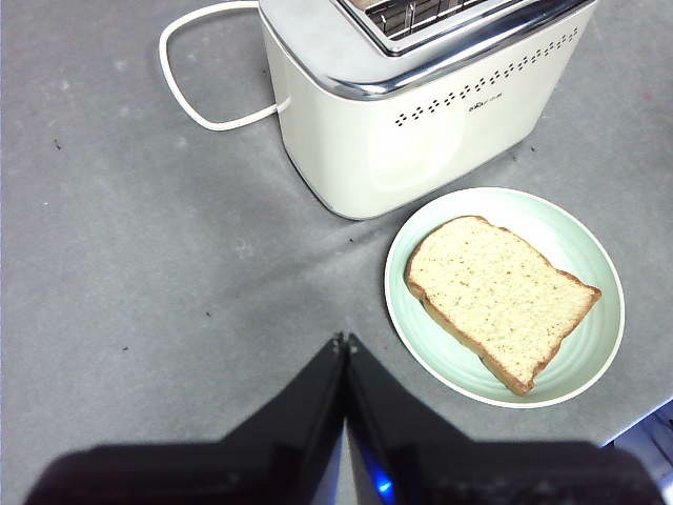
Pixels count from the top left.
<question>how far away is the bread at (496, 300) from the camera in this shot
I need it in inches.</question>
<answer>15.7 in</answer>
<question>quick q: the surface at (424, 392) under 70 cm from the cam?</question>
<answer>yes</answer>
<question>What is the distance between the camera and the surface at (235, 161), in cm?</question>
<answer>50.3 cm</answer>
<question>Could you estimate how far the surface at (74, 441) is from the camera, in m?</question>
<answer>0.383 m</answer>
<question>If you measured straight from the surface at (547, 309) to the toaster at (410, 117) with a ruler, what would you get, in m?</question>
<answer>0.195 m</answer>
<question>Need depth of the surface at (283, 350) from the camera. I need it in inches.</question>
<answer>16.3 in</answer>
